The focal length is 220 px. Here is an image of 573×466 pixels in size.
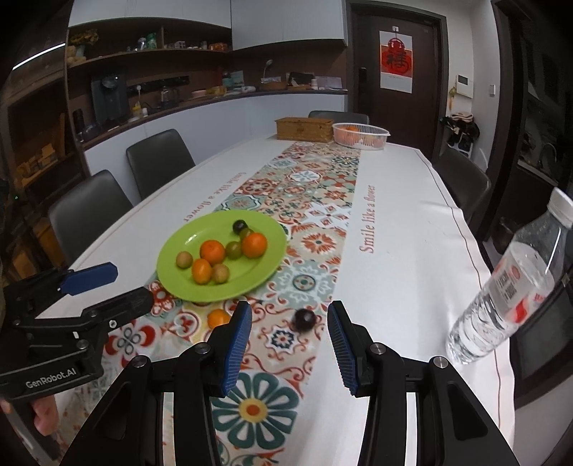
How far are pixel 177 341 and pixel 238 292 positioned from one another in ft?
0.347

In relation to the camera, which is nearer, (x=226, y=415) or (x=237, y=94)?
(x=226, y=415)

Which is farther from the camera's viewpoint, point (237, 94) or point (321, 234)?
point (237, 94)

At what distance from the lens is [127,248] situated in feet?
1.274

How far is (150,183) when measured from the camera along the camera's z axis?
931mm

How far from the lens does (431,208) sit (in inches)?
17.97

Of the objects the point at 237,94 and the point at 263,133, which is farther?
the point at 237,94

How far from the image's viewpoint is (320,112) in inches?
44.01

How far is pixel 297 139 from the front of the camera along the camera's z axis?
3.076ft

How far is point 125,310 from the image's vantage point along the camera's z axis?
0.102 m

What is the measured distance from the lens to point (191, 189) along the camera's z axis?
58.0 centimetres

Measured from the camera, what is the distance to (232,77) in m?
1.810

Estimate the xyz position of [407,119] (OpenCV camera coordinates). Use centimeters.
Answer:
(120.4, -130.6, 174.8)

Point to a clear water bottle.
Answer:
(509, 287)

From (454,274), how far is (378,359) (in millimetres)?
336

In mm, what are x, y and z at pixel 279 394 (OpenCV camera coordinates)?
(-11, 152, 191)

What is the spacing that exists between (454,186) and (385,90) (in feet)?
5.991

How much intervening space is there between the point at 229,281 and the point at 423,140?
2415mm
